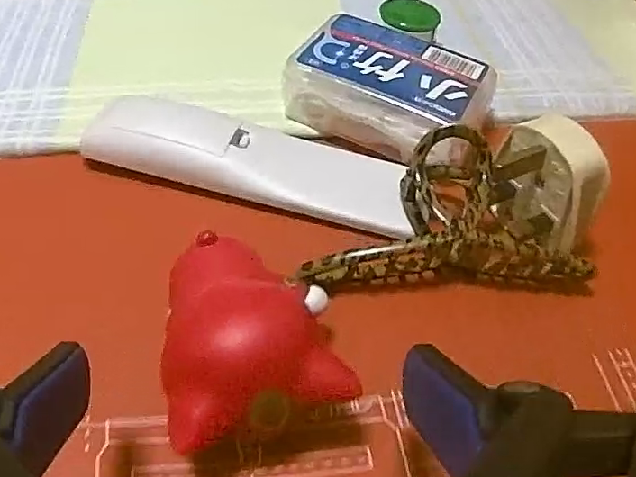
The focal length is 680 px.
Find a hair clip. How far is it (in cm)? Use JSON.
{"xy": [457, 244], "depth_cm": 22.2}
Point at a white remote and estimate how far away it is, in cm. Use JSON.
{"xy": [240, 166], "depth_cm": 26.3}
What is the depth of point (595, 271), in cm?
22.2
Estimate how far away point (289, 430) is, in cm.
19.3
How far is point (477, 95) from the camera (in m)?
0.27
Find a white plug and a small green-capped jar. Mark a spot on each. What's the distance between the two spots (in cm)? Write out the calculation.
White plug: at (563, 179), depth: about 21.5 cm
Small green-capped jar: at (406, 13), depth: about 31.3 cm
Gap across the image: about 8.9 cm
Depth gap = 31.3 - 21.5 = 9.8 cm
Distance = sqrt(gap across the image^2 + depth gap^2) = sqrt(8.9^2 + 9.8^2) = 13.2 cm
